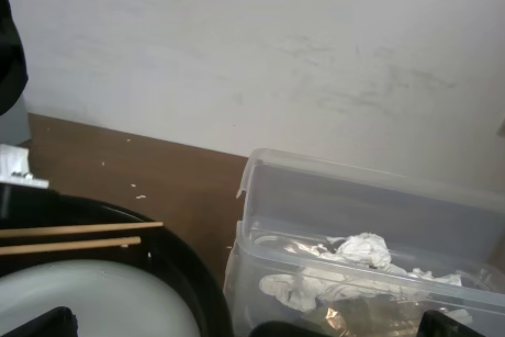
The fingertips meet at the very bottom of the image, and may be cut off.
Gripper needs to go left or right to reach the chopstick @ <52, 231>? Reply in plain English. The lateral correction needed for the chopstick @ <52, 231> is to the left.
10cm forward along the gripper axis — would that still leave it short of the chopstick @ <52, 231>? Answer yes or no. yes
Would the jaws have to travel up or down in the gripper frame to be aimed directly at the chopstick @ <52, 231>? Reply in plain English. To aim directly at the chopstick @ <52, 231>, the end effector must shift, in its own frame, down.
